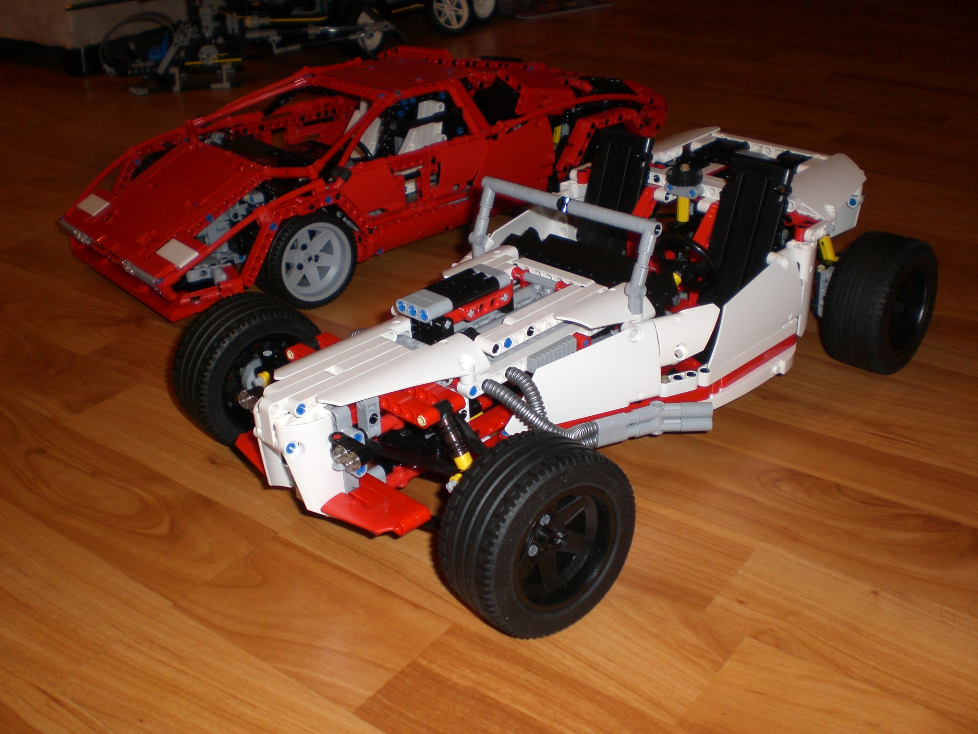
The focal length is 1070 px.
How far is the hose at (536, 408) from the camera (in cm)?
52.8
